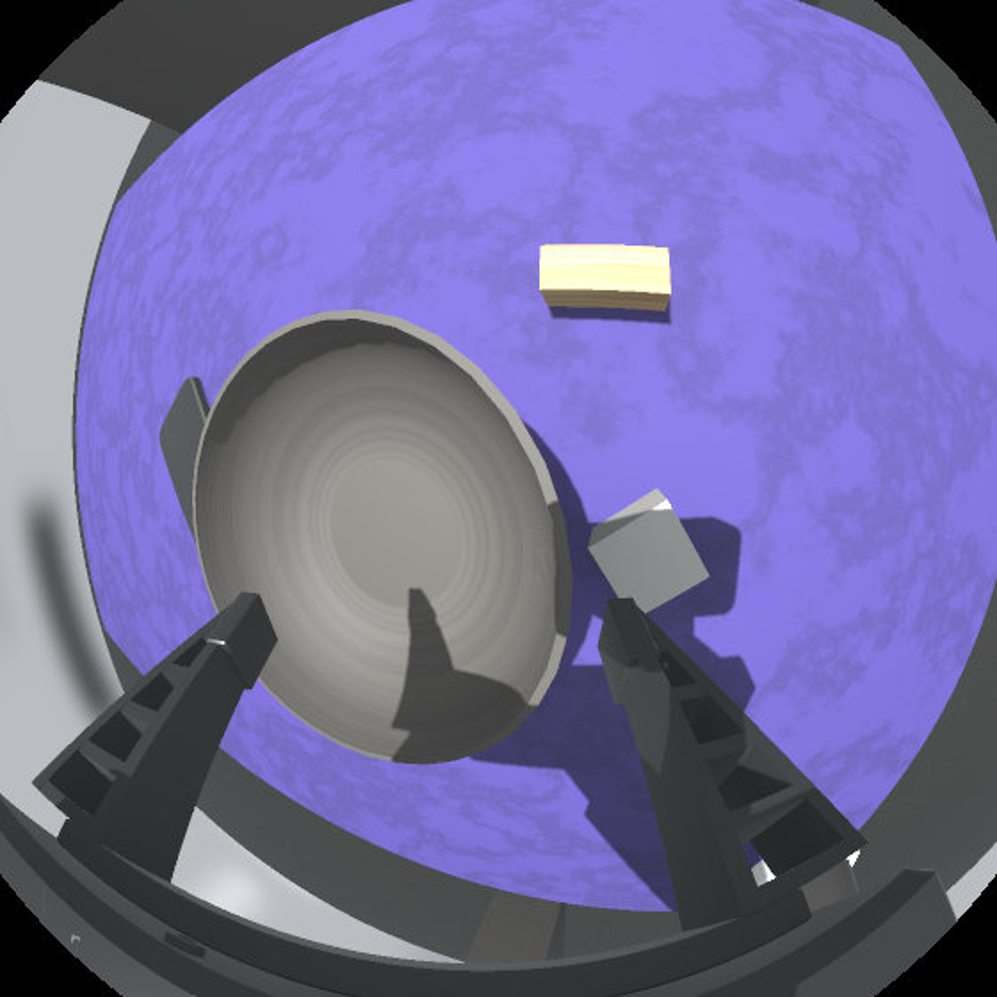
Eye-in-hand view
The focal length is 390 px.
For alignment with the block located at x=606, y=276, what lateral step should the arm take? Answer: About 0.056 m right, I think.
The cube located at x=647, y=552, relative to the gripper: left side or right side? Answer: From what I can see, right.
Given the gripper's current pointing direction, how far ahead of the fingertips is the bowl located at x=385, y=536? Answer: Close to 0.078 m.
